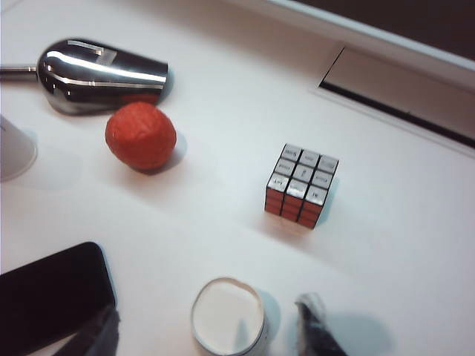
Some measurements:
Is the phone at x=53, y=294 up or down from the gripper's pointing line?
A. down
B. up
A. down
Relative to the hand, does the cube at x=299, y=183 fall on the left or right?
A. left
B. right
B. right
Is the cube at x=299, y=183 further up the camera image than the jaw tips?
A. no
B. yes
B. yes
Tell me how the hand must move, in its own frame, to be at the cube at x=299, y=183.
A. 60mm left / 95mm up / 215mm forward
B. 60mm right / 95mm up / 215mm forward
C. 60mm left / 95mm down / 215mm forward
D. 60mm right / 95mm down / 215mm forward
D. 60mm right / 95mm down / 215mm forward
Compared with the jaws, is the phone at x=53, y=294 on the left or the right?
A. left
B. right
A. left
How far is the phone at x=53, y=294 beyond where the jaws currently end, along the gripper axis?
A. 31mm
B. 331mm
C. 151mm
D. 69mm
C. 151mm
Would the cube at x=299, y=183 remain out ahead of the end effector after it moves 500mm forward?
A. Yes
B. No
B. No
